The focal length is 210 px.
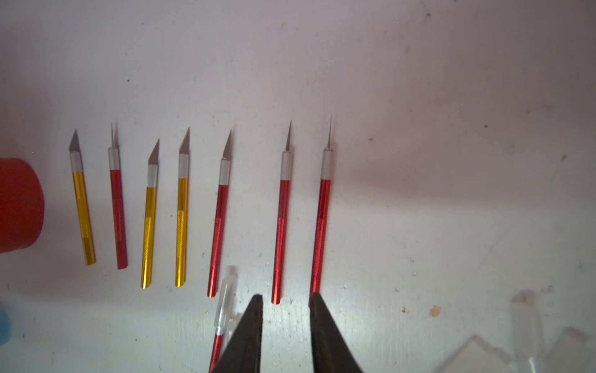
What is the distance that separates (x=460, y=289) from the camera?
14.2cm

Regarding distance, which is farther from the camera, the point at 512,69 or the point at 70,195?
the point at 70,195

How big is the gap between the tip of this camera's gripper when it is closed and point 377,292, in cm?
9.3

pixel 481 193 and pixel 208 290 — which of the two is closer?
pixel 481 193

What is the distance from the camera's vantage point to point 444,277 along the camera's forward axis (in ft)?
0.47

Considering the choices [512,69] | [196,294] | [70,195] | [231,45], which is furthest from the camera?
[70,195]

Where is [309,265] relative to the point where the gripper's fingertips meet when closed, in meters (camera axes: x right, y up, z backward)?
(0.017, -0.009, -0.073)

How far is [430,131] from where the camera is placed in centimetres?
14.2

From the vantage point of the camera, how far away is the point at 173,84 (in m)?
0.19

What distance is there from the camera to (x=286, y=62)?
16.5 centimetres

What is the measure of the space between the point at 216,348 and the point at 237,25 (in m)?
0.27

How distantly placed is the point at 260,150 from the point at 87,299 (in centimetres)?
25.9

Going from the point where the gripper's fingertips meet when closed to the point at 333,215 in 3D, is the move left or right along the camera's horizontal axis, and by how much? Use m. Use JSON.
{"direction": "right", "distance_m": 0.035}

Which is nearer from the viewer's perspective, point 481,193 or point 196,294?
point 481,193

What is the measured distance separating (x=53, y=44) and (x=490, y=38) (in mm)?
407

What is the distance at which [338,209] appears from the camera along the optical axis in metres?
0.16

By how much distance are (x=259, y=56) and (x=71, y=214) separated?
0.26m

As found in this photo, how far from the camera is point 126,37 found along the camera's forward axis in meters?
0.20

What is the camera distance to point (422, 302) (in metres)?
0.15

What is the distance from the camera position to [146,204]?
0.658ft

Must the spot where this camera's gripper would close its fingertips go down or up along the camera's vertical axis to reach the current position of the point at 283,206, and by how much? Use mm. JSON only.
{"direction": "up", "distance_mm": 36}

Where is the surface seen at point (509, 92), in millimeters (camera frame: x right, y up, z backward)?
(139, 54, -130)

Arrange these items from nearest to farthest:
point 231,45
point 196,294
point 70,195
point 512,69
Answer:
point 512,69 < point 231,45 < point 196,294 < point 70,195

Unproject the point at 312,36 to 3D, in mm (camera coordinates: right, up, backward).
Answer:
(19, 106, -160)

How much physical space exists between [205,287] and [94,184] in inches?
6.38

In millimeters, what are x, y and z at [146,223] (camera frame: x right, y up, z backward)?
(-137, -34, -202)

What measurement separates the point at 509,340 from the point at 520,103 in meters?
0.14
